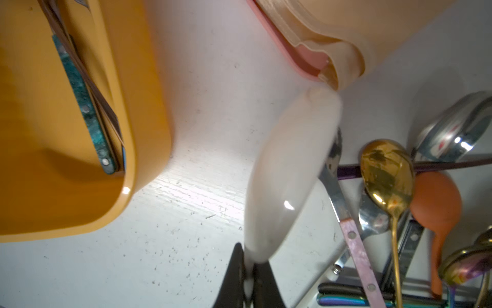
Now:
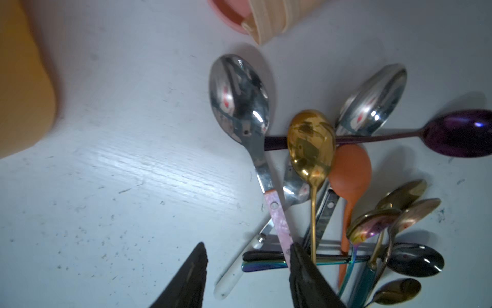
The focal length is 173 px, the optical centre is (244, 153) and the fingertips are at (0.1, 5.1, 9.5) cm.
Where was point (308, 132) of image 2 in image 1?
[380, 159]
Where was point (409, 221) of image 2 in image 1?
out of view
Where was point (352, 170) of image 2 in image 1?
[438, 199]
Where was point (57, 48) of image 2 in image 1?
[174, 108]
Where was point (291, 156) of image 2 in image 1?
[366, 185]
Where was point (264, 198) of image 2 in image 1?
[339, 227]
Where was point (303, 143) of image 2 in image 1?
[376, 171]
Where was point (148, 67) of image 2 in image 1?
[236, 114]
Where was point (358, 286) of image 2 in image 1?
out of view
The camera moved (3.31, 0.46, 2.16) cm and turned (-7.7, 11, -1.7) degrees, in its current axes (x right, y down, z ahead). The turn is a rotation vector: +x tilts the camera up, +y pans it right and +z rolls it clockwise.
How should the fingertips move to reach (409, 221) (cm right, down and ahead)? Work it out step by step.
Same point in image 1: out of view, so can't triangulate
Depth: about 16.4 cm
Right of the camera: about 15.7 cm
Down from the camera: about 6.0 cm
From the fingertips = (right, down, depth) - fingertips = (15.7, 6.0, 16.4) - (0.1, 5.1, 9.5) = (15.6, 0.9, 6.9) cm
Would the fingertips close on that exact spot? no
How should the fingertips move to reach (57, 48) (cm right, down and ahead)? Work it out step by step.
Same point in image 1: (174, 108)
Lens distortion: small
With the camera's turn undone = (174, 108) rotated by (7.7, -11, 1.7) degrees = (129, 73)
Parallax in x = 129 - 57 = 72 px
Pixels from centre = 129 - 244 = -115 px
Depth = (focal length * move right - pixels from centre * move ahead) / parallax = (173 * 3.31 - (-115) * 2.16) / 72 = (572.63 - (-248.4)) / 72 = 821.03 / 72 = 11.4 cm
Right of the camera: about -12.4 cm
Down from the camera: about -6.5 cm
From the fingertips = (right, down, depth) - fingertips = (-12.4, -6.5, 11.4) - (0.1, 5.1, 9.5) = (-12.5, -11.6, 1.9) cm
Would the fingertips close on that exact spot? no
